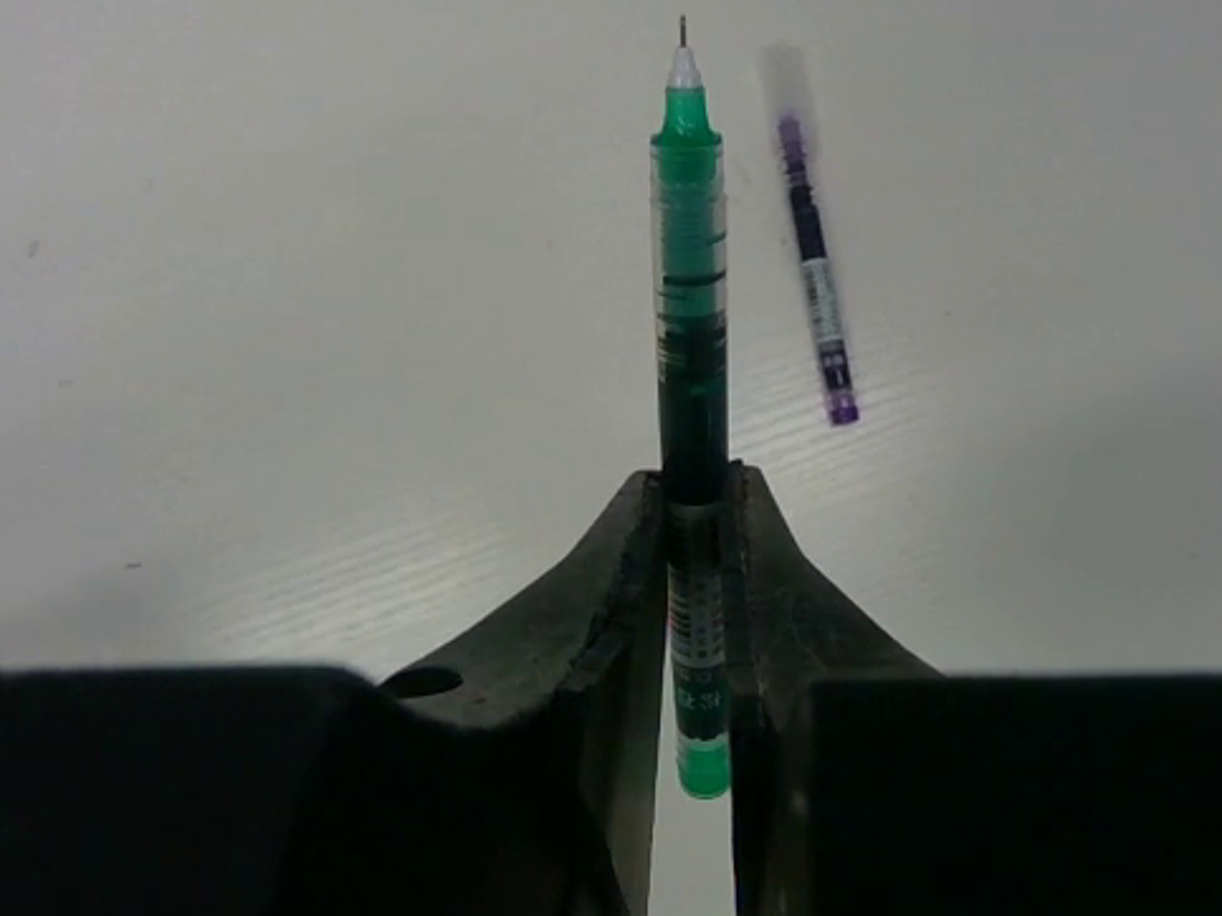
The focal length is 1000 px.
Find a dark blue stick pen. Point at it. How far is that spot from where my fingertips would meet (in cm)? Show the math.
Where the fingertips would meet: pixel (698, 493), depth ~ 14.9 cm
Dark blue stick pen: pixel (805, 211), depth ~ 36.1 cm
Forward = object depth - fingertip depth = 36.1 - 14.9 = 21.2 cm
Right of the fingertips ~ 3.1 cm
Down from the fingertips ~ -7.4 cm
Straight-line distance = sqrt(forward**2 + right**2 + down**2) = sqrt(21.2**2 + 3.1**2 + (-7.4)**2) = 22.7 cm
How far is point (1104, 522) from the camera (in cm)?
34.8
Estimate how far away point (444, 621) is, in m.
0.33
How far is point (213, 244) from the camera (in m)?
0.35
